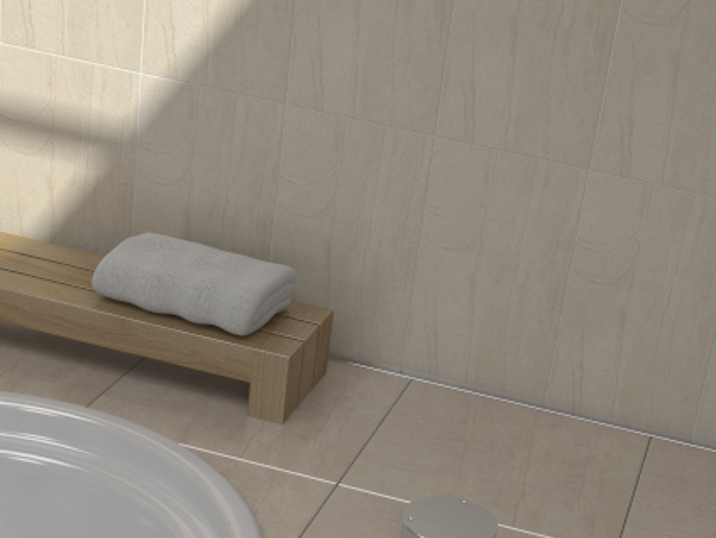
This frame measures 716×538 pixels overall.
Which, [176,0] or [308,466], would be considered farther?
[176,0]

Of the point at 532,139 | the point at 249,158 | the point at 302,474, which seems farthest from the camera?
the point at 249,158

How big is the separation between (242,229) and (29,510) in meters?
0.72

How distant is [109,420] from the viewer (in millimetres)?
2701

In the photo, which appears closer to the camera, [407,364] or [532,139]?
[532,139]

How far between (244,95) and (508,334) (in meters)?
0.70

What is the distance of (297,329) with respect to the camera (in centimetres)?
288

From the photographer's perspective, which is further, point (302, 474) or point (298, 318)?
point (298, 318)

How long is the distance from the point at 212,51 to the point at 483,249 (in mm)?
648

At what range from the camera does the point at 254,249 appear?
3.10 metres

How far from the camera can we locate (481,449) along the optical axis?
9.21 ft

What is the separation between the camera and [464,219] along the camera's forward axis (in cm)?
294

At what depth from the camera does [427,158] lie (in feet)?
9.59

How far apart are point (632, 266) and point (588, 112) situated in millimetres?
307

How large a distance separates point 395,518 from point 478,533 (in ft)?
0.98

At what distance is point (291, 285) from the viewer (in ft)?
9.63

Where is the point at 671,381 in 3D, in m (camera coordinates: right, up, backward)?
(0.62, -0.22, -2.91)

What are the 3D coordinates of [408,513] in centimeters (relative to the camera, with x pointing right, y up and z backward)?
(8, -38, -229)

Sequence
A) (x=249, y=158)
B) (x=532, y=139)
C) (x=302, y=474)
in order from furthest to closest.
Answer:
(x=249, y=158)
(x=532, y=139)
(x=302, y=474)

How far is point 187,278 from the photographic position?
2836 mm

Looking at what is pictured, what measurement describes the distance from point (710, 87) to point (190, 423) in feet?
3.70

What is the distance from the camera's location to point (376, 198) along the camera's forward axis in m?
2.98

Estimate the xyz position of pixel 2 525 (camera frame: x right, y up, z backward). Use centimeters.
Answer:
(-64, -47, -275)
